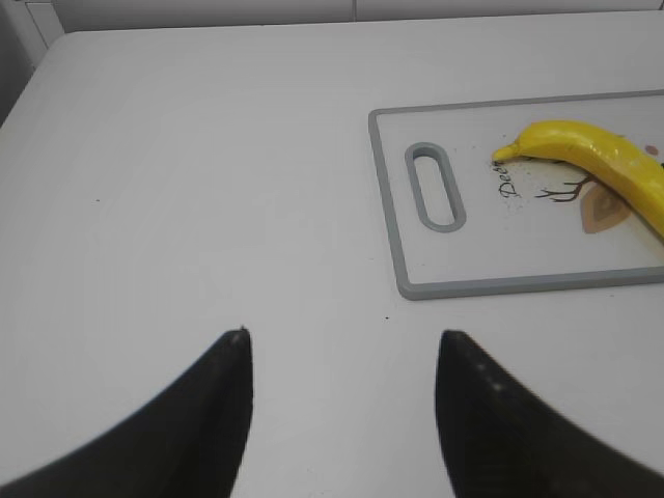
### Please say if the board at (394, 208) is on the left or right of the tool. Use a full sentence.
With respect to the fingers, the board at (394, 208) is located on the right.

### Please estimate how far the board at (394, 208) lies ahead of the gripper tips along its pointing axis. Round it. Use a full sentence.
For the fingertips to be even with the board at (394, 208), the arm must advance 32 centimeters.

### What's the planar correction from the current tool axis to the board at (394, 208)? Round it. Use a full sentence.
The alignment correction needed for the board at (394, 208) in the tool frame is 5 centimeters to the right and 6 centimeters down.

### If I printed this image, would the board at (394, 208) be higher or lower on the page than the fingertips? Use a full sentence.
In the image, the board at (394, 208) appears higher than the fingertips.

